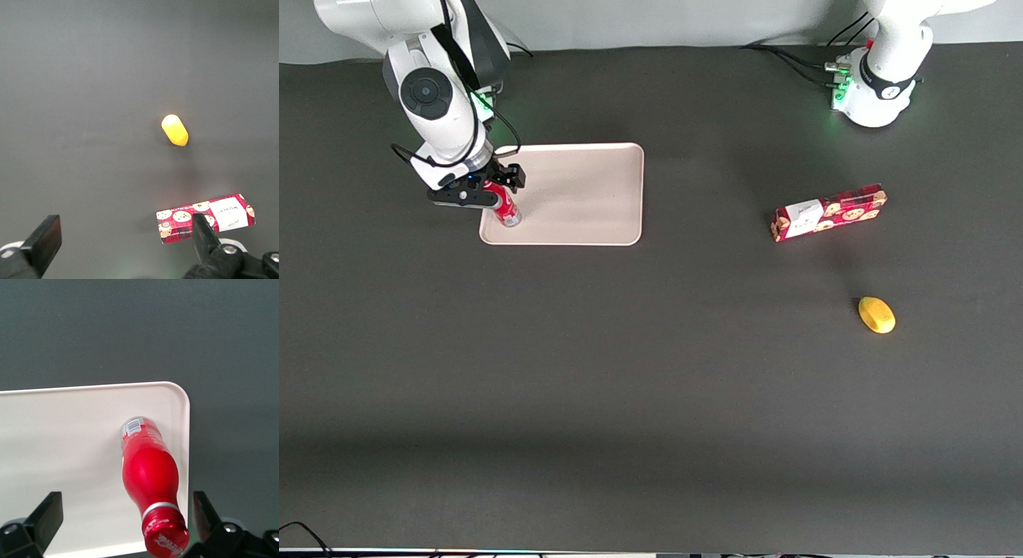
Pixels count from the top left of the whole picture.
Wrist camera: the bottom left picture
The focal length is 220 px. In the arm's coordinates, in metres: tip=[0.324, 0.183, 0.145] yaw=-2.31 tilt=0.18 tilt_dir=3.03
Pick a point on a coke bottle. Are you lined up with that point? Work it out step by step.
Coke bottle: at (150, 480)
Going straight down, the gripper lands at: (123, 467)
Error right in the picture ≈ 0.020 m
Error up in the picture ≈ 0.003 m
Picture right, in the arm's axes = (cos(yaw), sin(yaw)) = (cos(-2.31), sin(-2.31)) = (-0.674, -0.739)
Picture up, in the arm's axes = (-sin(yaw), cos(yaw)) = (0.739, -0.674)
Move = error right * picture right + error up * picture up = 0.020 * (-0.674, -0.739) + 0.003 * (0.739, -0.674) = (-0.011, -0.017) m
New position = tip + move = (0.324, 0.183) + (-0.011, -0.017) = (0.313, 0.166) m
Distance to move = sqrt((-0.011)^2 + (-0.017)^2) = 0.02025 m
Lined up (within 0.02 m)? 0.02025 >= 0.02, so no
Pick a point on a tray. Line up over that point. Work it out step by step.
Tray: at (37, 454)
Going straight down, the gripper lands at: (123, 467)
Error right in the picture ≈ -0.110 m
Error up in the picture ≈ -0.030 m (as if seen from straight overhead; perspective puts the point's pixel above the landing spot)
Picture right, in the arm's axes = (cos(yaw), sin(yaw)) = (cos(-2.31), sin(-2.31)) = (-0.674, -0.739)
Picture up, in the arm's axes = (-sin(yaw), cos(yaw)) = (0.739, -0.674)
Move = error right * picture right + error up * picture up = -0.110 * (-0.674, -0.739) + (-0.030) * (0.739, -0.674) = (0.052, 0.102) m
New position = tip + move = (0.324, 0.183) + (0.052, 0.102) = (0.376, 0.285) m
Distance to move = sqrt(0.052^2 + 0.102^2) = 0.114 m
Lined up before moving (within 0.02 m)? 0.114 >= 0.02, so no
